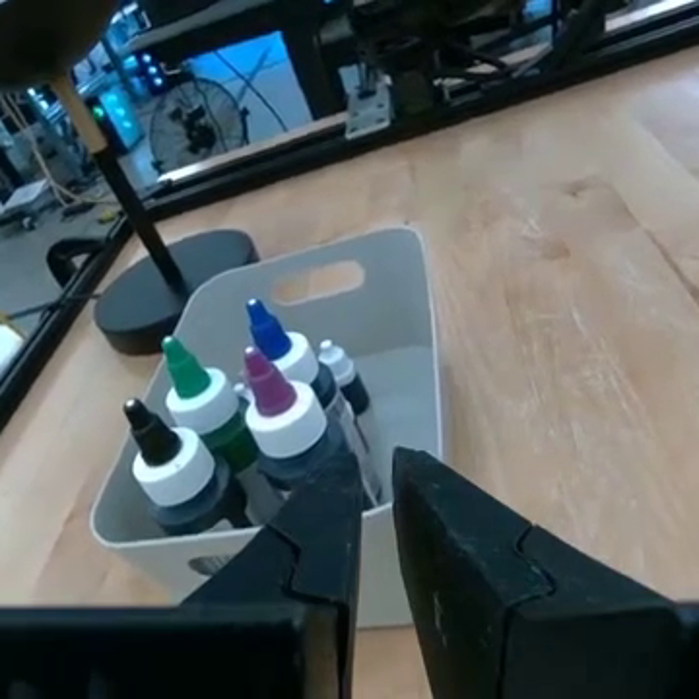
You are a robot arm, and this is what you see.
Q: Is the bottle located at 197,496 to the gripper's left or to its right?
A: left
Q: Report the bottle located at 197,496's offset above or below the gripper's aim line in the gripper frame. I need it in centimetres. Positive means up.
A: -7
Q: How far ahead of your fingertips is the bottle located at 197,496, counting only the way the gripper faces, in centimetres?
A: 11
